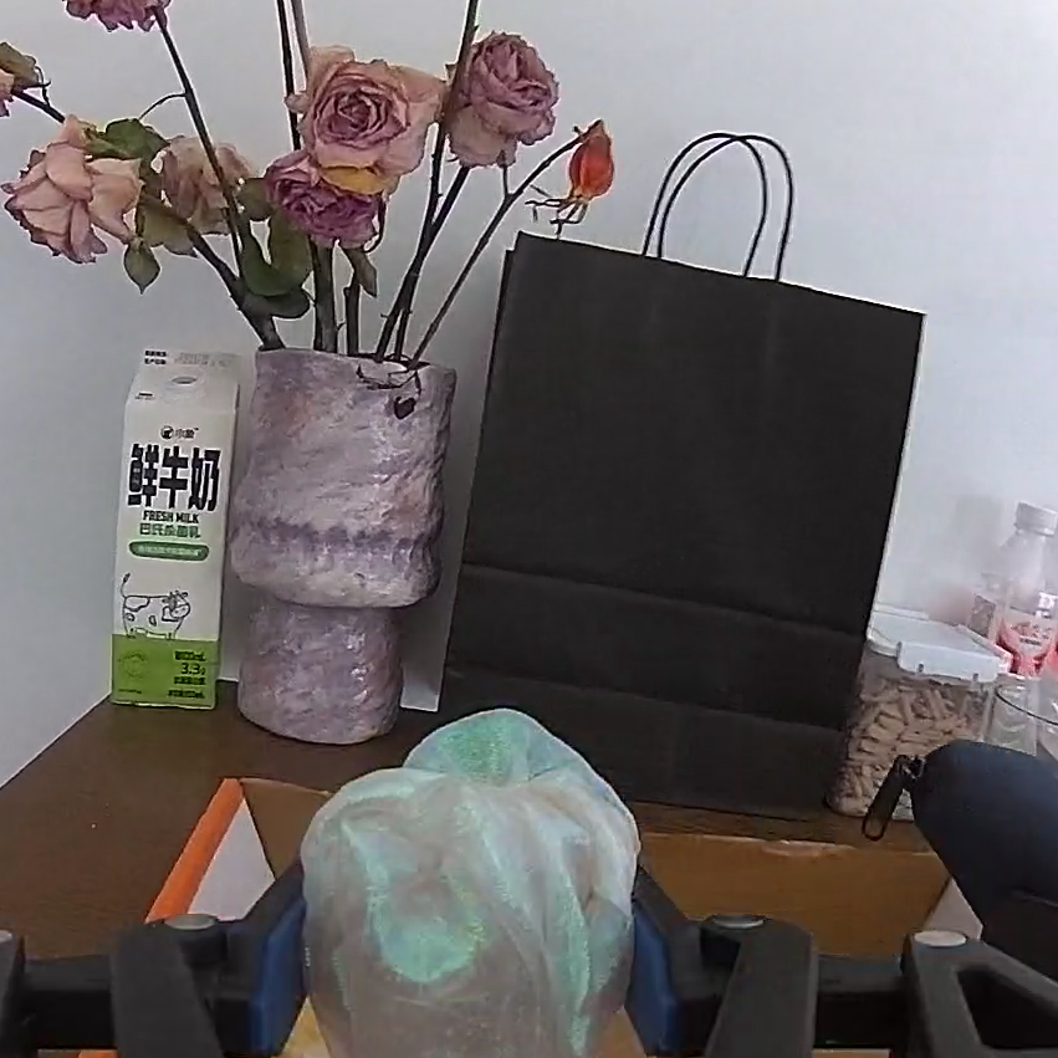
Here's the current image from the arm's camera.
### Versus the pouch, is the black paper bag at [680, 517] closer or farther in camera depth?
farther

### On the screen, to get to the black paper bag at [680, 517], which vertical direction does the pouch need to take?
up

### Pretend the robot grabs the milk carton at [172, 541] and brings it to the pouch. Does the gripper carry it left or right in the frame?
right

